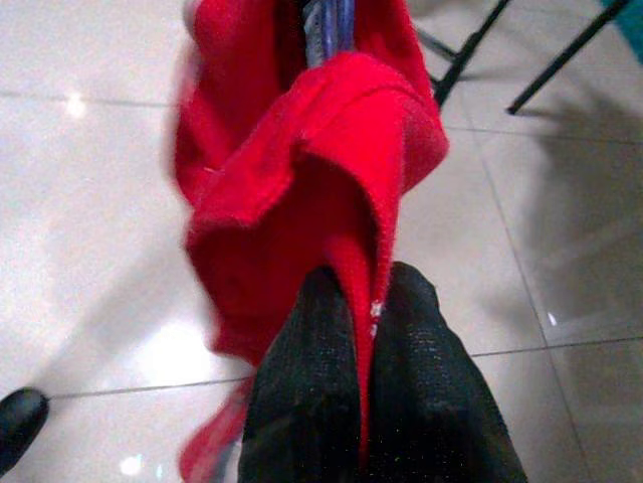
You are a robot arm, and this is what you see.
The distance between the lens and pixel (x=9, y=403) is 56 cm.
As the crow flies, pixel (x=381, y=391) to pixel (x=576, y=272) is 103 cm.
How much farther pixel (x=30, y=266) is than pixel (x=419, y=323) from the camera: 59 cm.
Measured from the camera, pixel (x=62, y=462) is 57 cm away.
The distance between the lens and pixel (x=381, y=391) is 6 cm.
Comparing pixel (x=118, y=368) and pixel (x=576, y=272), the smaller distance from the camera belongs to pixel (x=118, y=368).
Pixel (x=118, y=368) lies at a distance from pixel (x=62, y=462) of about 14 cm.
